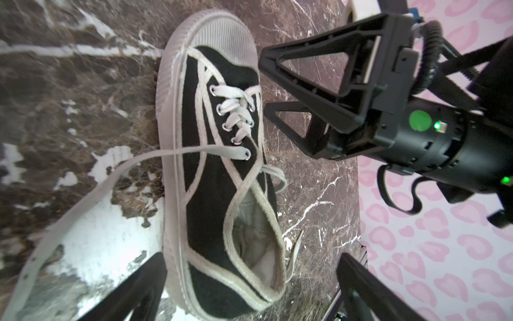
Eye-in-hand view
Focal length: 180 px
### How much farther forward along the gripper's axis is the shoe at <228, 273> than the fingertips (cm)? No need to be exact. Just the number.
1

### Hey, is the hand aimed at the shoe at <228, 273> to within about 4.6 centimetres? Return a boolean.
true

